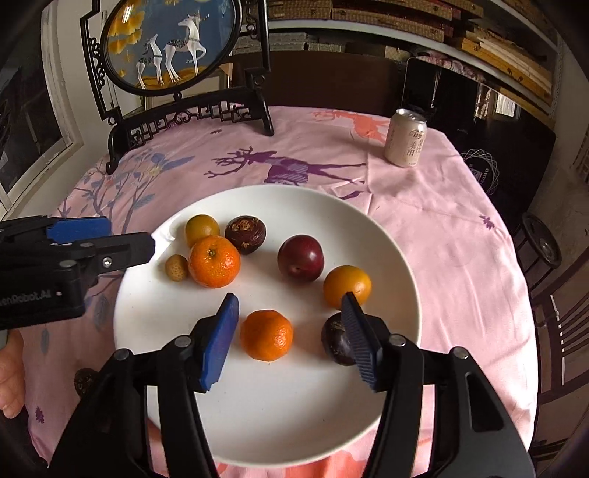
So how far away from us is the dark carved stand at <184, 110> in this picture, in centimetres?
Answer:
39.2 cm
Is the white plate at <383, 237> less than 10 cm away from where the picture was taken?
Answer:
no
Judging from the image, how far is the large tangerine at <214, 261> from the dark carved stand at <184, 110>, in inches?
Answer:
16.0 in
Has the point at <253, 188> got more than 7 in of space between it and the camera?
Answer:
yes
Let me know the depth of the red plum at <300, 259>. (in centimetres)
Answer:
17.5 cm
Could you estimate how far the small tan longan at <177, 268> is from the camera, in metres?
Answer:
0.184 m
